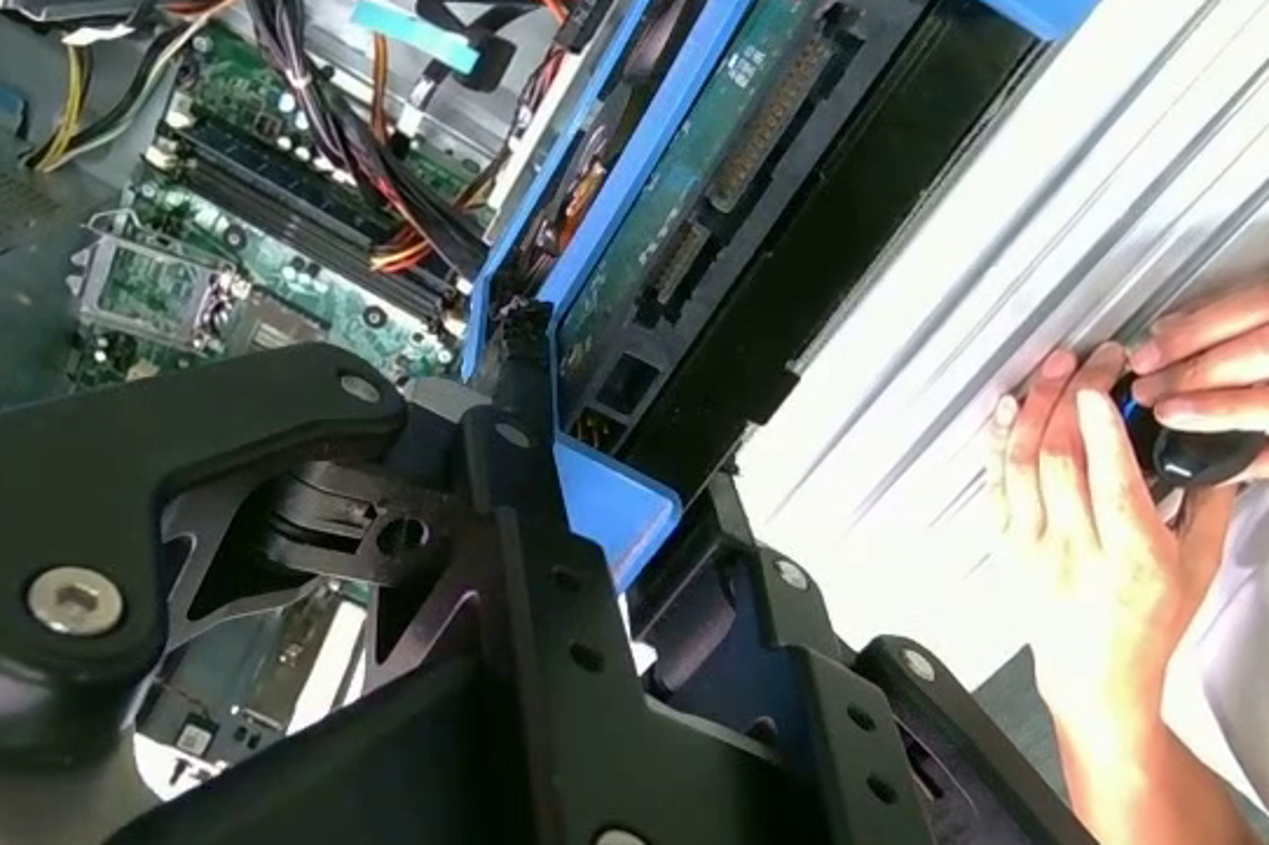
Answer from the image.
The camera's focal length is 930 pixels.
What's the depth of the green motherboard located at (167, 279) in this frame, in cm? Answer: 45.0
